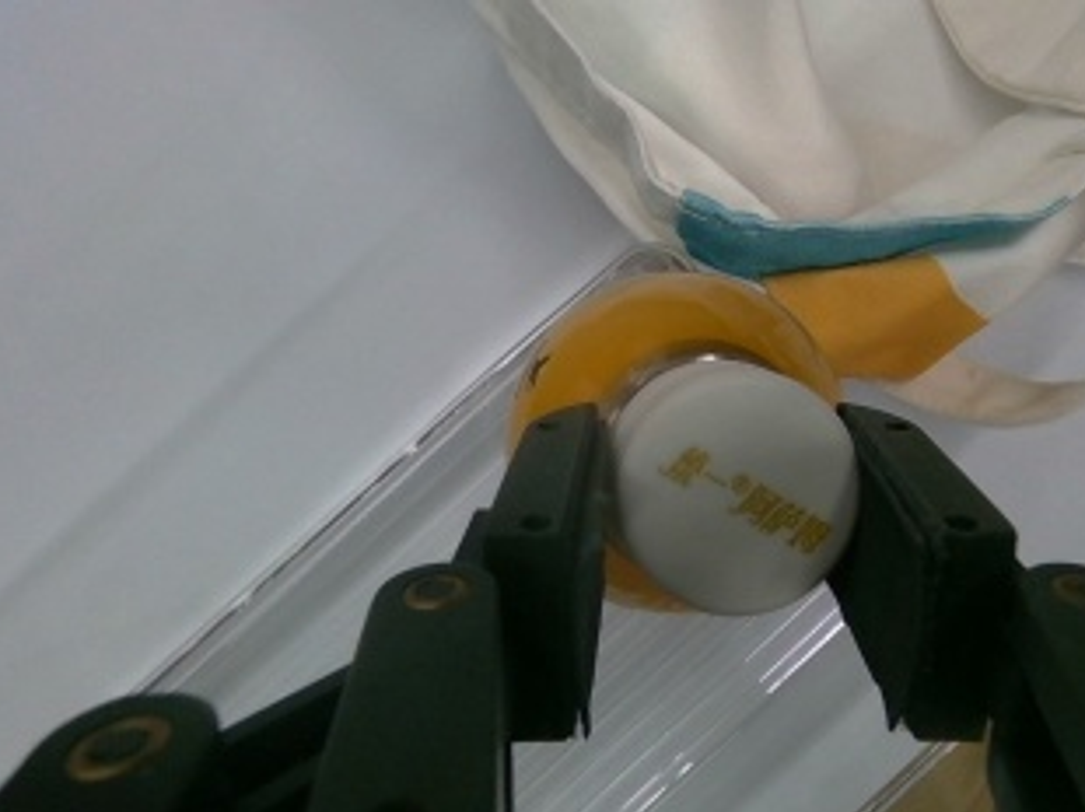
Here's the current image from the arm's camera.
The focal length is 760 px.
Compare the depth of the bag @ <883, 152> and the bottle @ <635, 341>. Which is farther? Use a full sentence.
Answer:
Of the bag @ <883, 152> and the bottle @ <635, 341>, the one with the larger depth is the bag.
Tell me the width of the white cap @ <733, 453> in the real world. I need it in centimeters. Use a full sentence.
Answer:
For the white cap @ <733, 453>, the width is 2.9 centimeters.
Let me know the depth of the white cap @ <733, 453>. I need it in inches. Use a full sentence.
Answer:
From the lens, the white cap @ <733, 453> is about 3.6 inches away.
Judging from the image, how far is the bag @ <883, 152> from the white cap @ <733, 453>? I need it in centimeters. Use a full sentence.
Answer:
Measured point to point, the bag @ <883, 152> and the white cap @ <733, 453> are 20.6 centimeters apart.
